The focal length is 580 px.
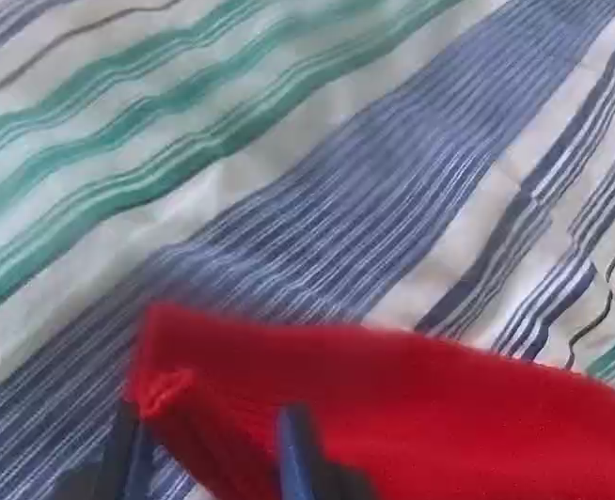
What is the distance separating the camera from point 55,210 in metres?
0.137

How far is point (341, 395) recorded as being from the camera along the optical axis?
0.143 metres

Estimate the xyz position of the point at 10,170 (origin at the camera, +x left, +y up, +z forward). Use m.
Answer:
(0.077, 0.022, 0.138)

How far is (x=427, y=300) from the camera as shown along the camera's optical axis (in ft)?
0.560

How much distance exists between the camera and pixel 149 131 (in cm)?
15.9

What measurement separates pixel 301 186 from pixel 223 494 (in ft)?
0.297

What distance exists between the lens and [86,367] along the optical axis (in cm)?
12.4

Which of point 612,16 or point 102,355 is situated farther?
point 612,16

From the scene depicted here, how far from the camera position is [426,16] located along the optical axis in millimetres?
237

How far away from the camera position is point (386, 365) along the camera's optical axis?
0.148m

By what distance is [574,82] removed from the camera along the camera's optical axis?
262 mm

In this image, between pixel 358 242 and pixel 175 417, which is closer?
pixel 175 417

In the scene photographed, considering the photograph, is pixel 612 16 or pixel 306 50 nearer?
pixel 306 50

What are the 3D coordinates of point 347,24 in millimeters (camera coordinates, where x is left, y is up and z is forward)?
(-17, 86, 213)

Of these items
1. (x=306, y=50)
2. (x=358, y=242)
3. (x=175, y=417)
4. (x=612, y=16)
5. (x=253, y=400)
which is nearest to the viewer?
(x=175, y=417)

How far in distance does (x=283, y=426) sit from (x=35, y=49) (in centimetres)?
13.3

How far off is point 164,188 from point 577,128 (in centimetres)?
19.2

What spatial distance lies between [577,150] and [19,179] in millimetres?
220

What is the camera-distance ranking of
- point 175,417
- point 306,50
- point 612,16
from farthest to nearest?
point 612,16 → point 306,50 → point 175,417

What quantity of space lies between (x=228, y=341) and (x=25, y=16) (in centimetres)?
12.4

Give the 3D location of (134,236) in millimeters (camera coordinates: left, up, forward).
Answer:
(44, 4, 142)

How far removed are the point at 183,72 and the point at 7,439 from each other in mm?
119

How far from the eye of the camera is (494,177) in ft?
0.675
